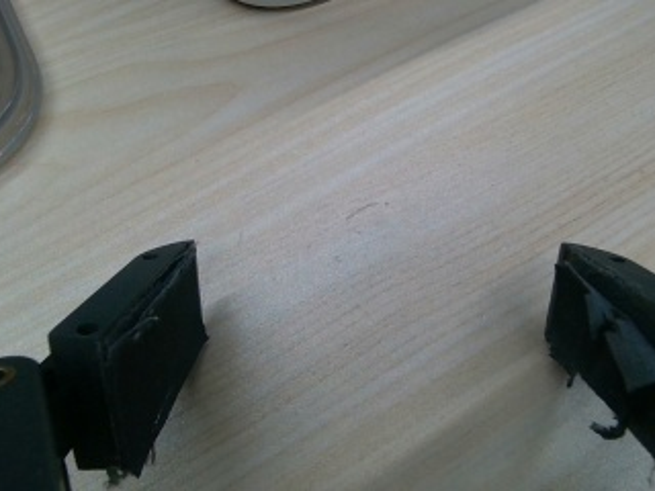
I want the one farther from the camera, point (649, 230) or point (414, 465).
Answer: point (649, 230)
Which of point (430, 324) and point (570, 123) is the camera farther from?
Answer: point (570, 123)
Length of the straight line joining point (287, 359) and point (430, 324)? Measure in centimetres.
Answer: 3.4cm
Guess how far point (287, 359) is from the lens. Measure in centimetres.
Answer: 10.1cm
